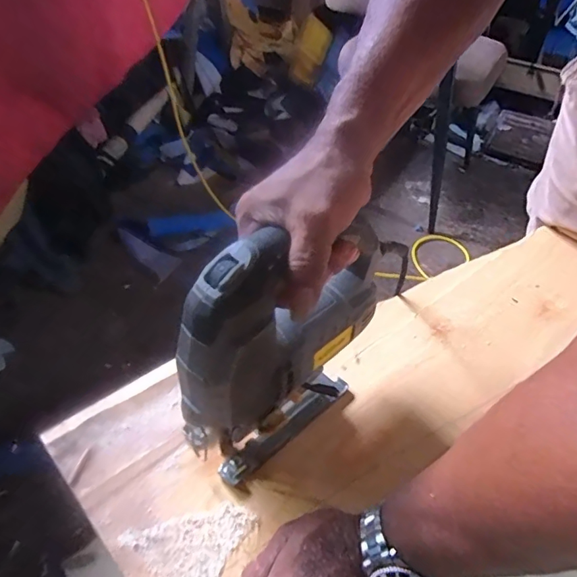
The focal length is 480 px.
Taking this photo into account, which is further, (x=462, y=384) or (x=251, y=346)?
(x=462, y=384)

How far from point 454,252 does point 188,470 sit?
1323 millimetres

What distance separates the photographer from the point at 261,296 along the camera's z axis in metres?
0.305

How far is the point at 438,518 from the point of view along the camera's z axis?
260mm

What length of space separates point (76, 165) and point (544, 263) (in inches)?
53.16

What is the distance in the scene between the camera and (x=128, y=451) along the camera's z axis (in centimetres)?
41.1

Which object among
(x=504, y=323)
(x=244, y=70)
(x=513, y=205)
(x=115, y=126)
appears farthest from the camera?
(x=244, y=70)

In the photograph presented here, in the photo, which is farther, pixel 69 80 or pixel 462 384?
pixel 69 80

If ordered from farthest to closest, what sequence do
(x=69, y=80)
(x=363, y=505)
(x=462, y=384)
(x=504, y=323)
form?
(x=69, y=80) → (x=504, y=323) → (x=462, y=384) → (x=363, y=505)

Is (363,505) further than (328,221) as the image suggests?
Yes

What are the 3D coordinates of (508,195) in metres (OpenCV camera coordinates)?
(0.863, -0.363, 1.897)

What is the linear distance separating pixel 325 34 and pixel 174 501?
2.267 m

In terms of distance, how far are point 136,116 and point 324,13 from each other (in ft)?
3.702

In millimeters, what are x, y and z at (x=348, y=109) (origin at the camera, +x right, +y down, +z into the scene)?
(39, -118, 319)

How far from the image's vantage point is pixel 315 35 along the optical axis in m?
2.192

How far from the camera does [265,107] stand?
203.4cm

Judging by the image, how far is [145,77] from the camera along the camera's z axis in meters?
1.646

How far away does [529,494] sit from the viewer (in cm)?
19.8

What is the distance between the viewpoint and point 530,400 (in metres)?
0.218

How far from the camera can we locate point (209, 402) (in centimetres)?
32.8

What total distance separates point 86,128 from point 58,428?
4.330 ft

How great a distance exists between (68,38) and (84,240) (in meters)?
0.575

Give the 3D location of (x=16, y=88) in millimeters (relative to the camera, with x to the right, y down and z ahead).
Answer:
(-726, -535, 1292)
